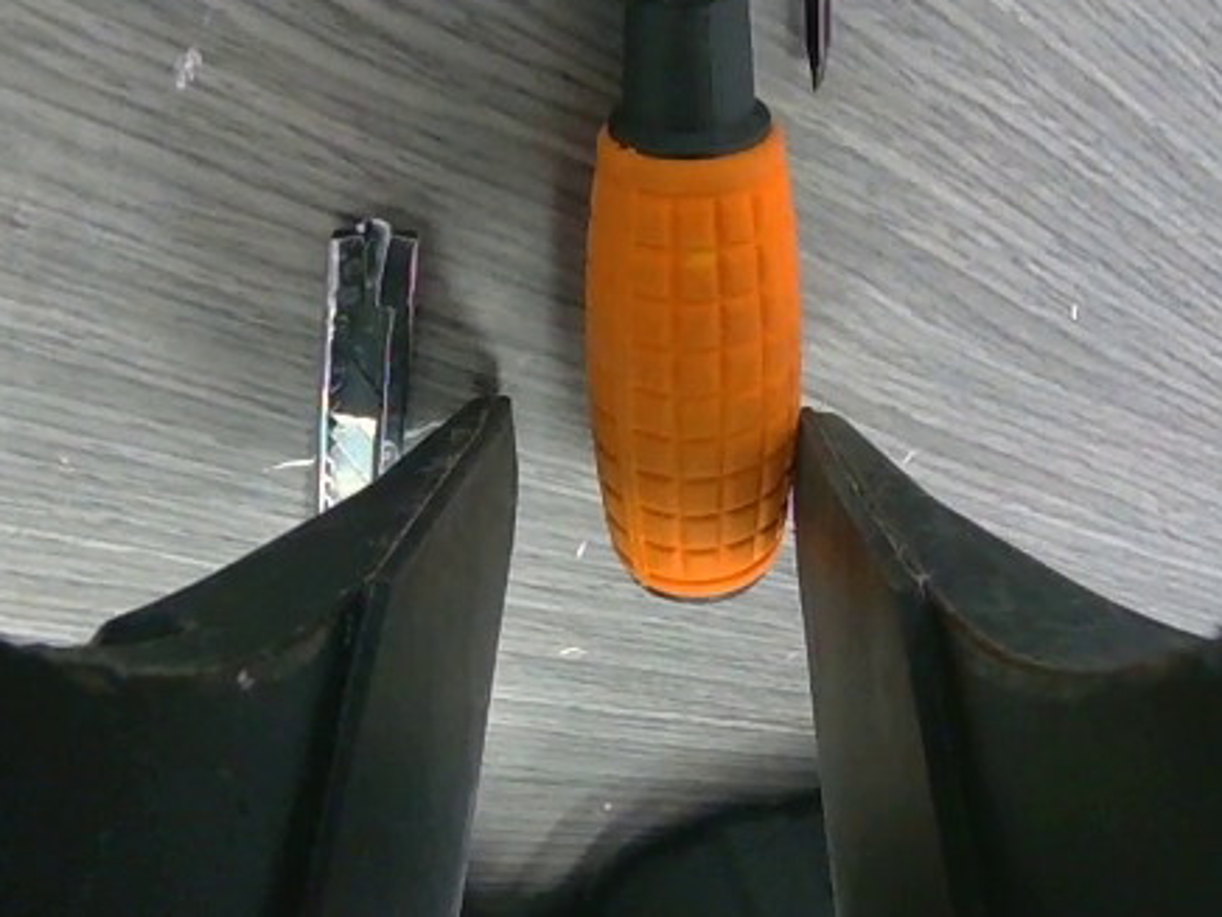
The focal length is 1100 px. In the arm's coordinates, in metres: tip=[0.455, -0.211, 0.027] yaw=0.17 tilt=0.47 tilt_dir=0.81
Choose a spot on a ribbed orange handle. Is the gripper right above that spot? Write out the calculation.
Ribbed orange handle: at (693, 236)
Where the gripper would land: (648, 424)
Offset right in the picture ≈ 0.000 m
Offset up in the picture ≈ 0.036 m
Picture right, in the arm's axes = (cos(yaw), sin(yaw)) = (cos(0.17), sin(0.17)) = (0.986, 0.169)
Picture up, in the arm's axes = (-sin(yaw), cos(yaw)) = (-0.169, 0.986)
Move = offset right · picture right + offset up · picture up = 0.000 · (0.986, 0.169) + 0.036 · (-0.169, 0.986) = (-0.006, 0.035) m
New position = tip + move = (0.455, -0.211) + (-0.006, 0.035) = (0.449, -0.176) m
Distance to move = √((-0.006)² + 0.035²) = 0.036 m
Lined up (within 0.02 m)? 0.036 ≥ 0.02, so no
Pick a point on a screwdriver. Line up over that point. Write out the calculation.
Screwdriver: at (693, 301)
Where the gripper would land: (648, 424)
Offset right in the picture ≈ 0.000 m
Offset up in the picture ≈ 0.029 m
Picture right, in the arm's axes = (cos(yaw), sin(yaw)) = (cos(0.17), sin(0.17)) = (0.986, 0.169)
Picture up, in the arm's axes = (-sin(yaw), cos(yaw)) = (-0.169, 0.986)
Move = offset right · picture right + offset up · picture up = 0.000 · (0.986, 0.169) + 0.029 · (-0.169, 0.986) = (-0.005, 0.029) m
New position = tip + move = (0.455, -0.211) + (-0.005, 0.029) = (0.450, -0.182) m
Distance to move = √((-0.005)² + 0.029²) = 0.029 m
Lined up before moving (within 0.02 m)? 0.029 ≥ 0.02, so no
